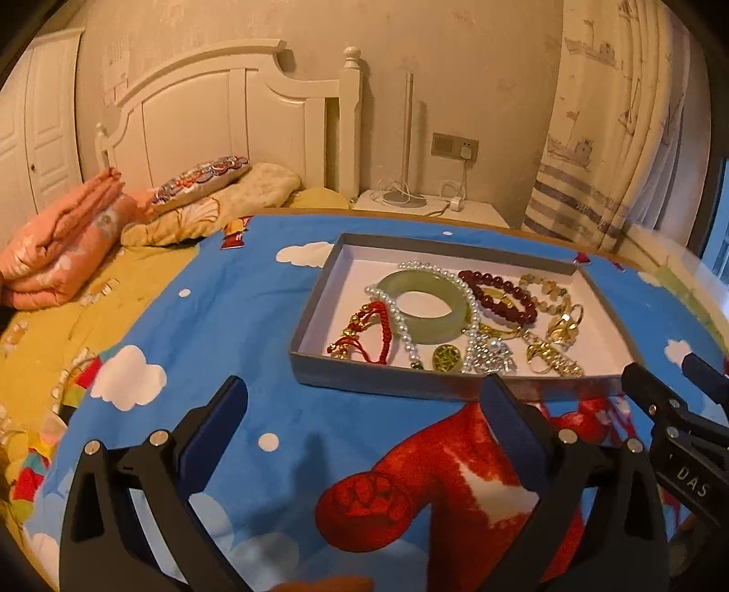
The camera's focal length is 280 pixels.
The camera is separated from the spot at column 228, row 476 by 123 millimeters.
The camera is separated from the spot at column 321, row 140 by 900 millimeters.
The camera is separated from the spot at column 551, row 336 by 215 millimeters.
